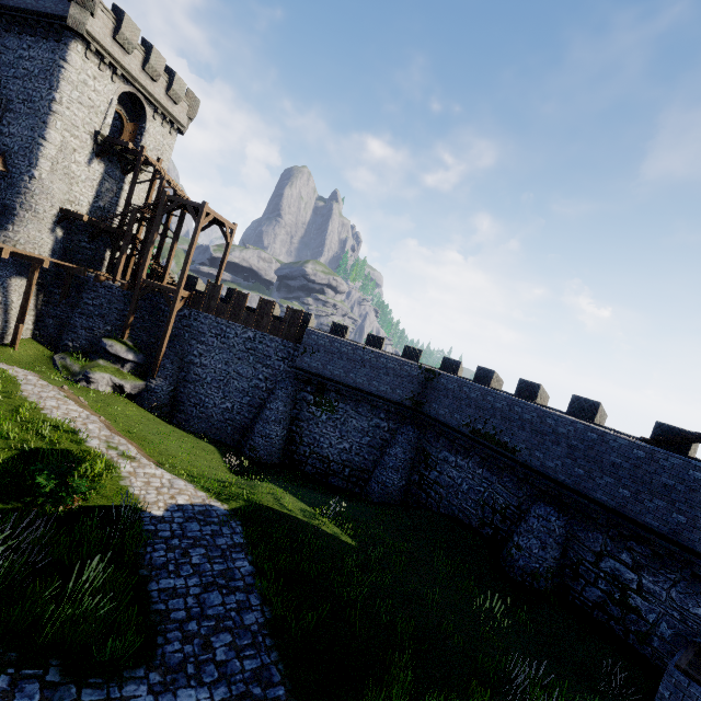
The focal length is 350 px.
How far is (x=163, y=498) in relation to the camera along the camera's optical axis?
1154 centimetres

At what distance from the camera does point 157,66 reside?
26.3m

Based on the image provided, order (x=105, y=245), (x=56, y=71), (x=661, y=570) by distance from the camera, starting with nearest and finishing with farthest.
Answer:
(x=661, y=570) < (x=56, y=71) < (x=105, y=245)

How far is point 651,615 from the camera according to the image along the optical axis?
1169 cm

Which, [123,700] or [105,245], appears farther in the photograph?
[105,245]

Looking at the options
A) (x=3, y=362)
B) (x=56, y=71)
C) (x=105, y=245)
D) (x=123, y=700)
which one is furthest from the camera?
(x=105, y=245)

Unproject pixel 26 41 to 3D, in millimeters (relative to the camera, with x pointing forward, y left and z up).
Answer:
(22297, 20590, 19684)

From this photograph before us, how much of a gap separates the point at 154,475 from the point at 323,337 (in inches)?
473

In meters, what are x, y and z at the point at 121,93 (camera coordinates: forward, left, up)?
(26.72, 17.49, 19.58)

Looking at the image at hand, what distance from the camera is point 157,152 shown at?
29.9 m

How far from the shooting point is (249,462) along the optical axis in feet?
68.2

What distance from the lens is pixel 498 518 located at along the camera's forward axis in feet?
53.4

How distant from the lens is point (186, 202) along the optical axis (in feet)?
75.4

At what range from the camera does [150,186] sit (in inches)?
1085

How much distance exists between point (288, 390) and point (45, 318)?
57.2ft

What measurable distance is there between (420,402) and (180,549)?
1453 cm

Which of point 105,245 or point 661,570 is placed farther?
point 105,245

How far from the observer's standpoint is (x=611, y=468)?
13000mm

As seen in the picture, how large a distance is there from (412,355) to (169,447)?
16.3 meters

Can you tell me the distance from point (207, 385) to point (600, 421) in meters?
23.3

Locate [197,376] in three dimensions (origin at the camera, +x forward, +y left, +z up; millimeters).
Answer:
(24062, 10490, -1767)

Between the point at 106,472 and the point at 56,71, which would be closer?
the point at 106,472

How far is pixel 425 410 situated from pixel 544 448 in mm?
6806
